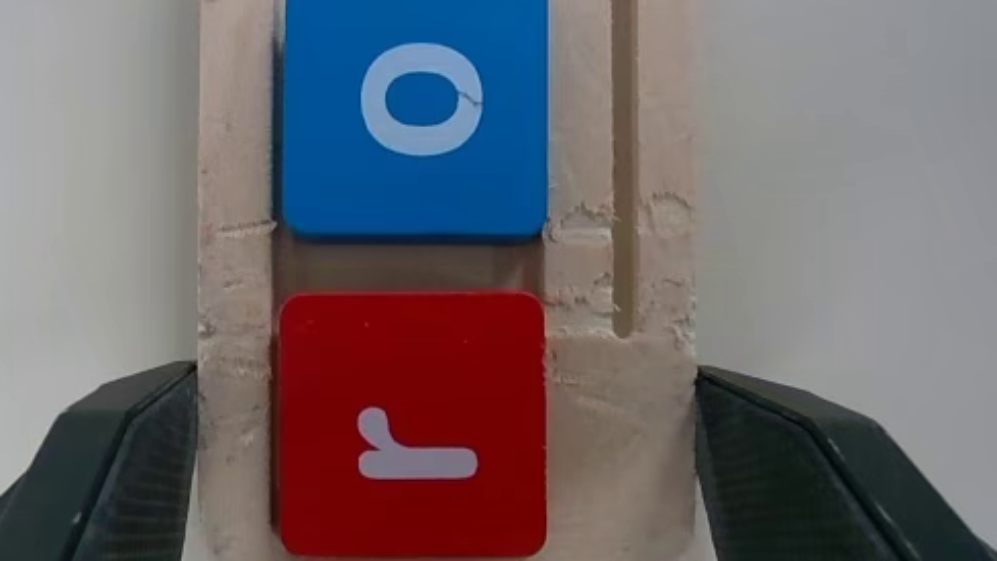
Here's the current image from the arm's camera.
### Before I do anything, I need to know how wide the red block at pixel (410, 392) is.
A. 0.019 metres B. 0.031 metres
B. 0.031 metres

